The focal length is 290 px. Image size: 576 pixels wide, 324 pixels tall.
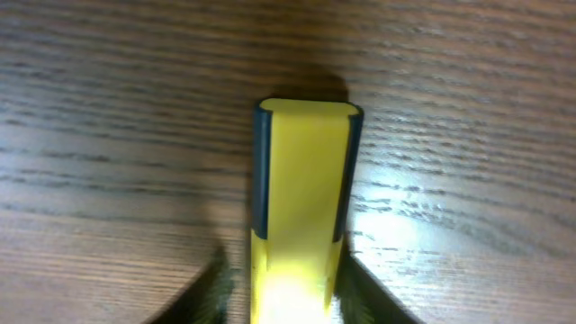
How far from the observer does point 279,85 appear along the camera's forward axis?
0.231ft

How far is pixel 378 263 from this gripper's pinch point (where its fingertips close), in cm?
3.1

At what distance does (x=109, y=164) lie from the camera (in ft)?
0.26

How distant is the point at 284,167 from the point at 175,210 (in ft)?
0.14

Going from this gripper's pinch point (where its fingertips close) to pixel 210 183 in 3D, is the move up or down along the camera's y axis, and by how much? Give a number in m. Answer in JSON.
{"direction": "up", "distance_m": 0.029}

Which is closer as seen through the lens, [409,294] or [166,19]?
[166,19]

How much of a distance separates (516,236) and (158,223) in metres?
0.11

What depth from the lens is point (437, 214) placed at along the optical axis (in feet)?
0.29

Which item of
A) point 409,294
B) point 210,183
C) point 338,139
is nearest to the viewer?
point 338,139

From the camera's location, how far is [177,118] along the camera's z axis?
7.4 cm

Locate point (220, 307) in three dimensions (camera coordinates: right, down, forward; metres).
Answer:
(-0.017, 0.039, 0.078)

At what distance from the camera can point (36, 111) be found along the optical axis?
7.4cm

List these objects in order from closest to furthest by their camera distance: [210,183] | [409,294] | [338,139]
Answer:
[338,139]
[210,183]
[409,294]

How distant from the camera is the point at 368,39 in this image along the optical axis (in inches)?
2.59

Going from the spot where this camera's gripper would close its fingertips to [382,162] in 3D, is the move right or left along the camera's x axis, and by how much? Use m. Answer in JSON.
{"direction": "right", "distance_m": 0.027}

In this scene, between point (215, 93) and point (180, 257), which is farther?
point (180, 257)

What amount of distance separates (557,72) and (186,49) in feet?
0.29

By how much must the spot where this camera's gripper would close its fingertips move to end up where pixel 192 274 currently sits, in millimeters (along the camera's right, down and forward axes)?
(-32, 4, 4)

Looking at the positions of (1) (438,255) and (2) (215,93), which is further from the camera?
(1) (438,255)

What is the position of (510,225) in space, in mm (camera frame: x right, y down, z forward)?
(70, 20, 89)

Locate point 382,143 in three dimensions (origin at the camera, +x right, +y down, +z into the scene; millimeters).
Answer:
(26, -5, 77)

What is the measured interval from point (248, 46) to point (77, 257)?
0.09 m

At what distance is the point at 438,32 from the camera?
6.5 centimetres

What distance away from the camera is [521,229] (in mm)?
90

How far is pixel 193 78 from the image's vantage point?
7.0cm

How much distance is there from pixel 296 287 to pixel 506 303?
0.08 metres

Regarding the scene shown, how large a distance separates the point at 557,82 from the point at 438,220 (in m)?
0.04
